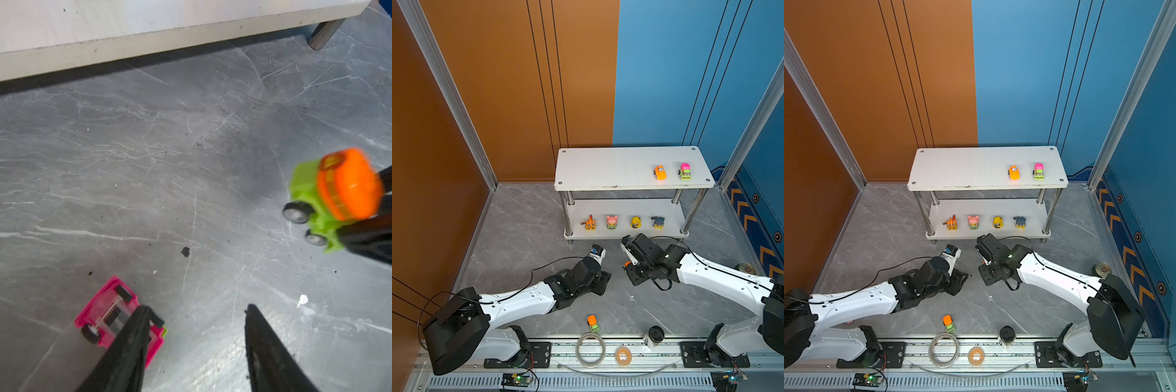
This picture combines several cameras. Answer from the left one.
the pink car at (109, 312) from gripper fingertips: 5.8 cm
